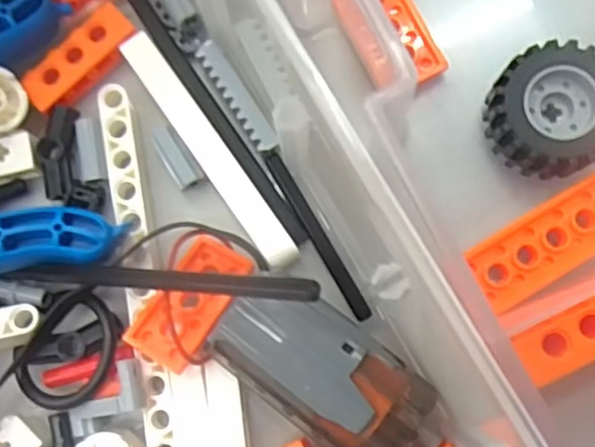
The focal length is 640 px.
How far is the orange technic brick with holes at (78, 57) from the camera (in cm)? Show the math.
Opposite edges: (32, 104), (125, 17)
True size ≈ 3.3 cm
Apparent size = √((125 - 32)² + (104 - 17)²) = 127 px
Distance = focal length × true size / apparent size = 640 × 3.3 / 127 = 16.6 cm
